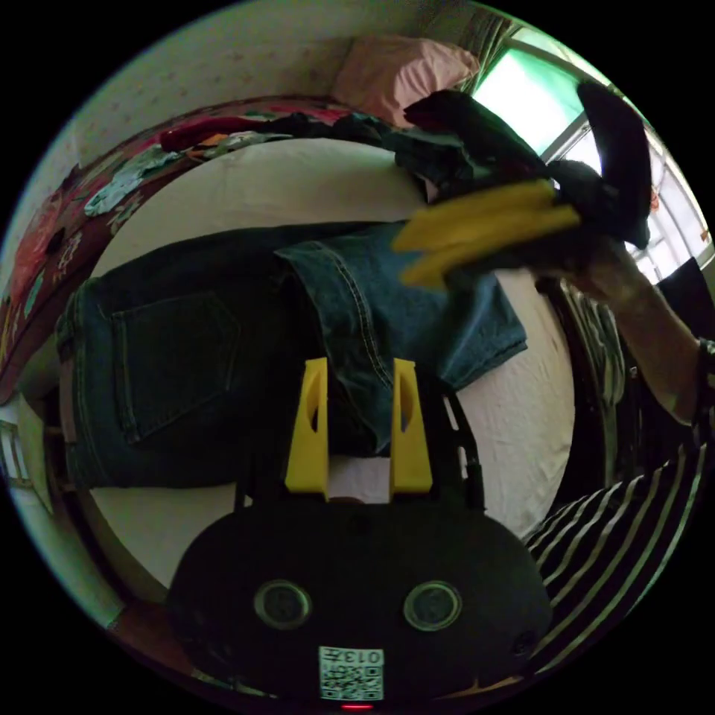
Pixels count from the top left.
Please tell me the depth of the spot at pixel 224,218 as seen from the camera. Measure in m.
approximately 0.275 metres
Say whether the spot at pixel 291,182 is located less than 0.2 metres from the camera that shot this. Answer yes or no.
no
